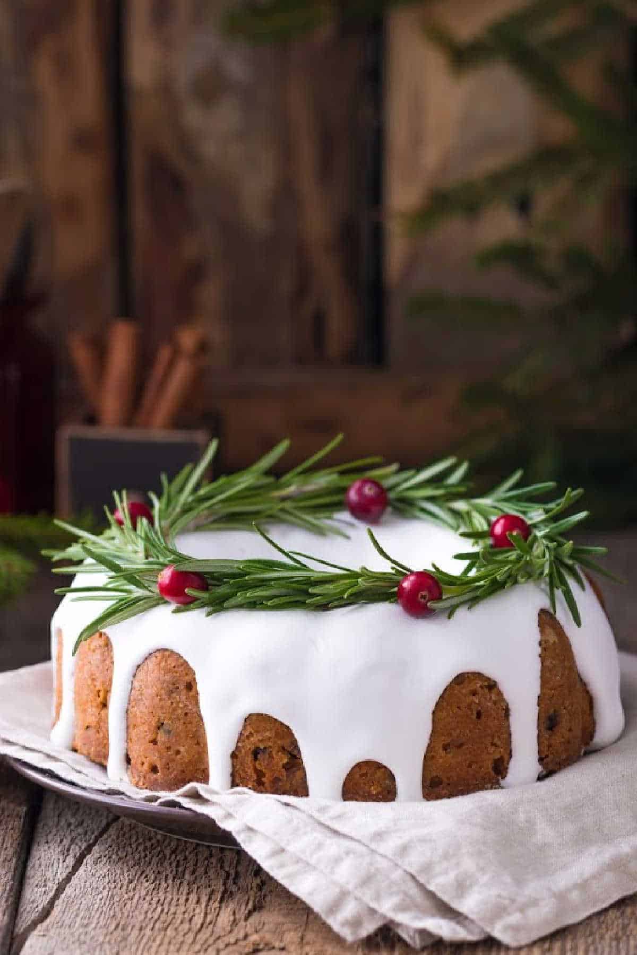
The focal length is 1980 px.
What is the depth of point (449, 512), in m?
0.851
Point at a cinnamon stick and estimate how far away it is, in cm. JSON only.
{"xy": [119, 373], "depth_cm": 120.1}
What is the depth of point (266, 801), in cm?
70.7
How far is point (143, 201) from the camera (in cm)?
142.5
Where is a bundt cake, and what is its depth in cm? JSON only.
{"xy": [338, 686], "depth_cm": 71.5}
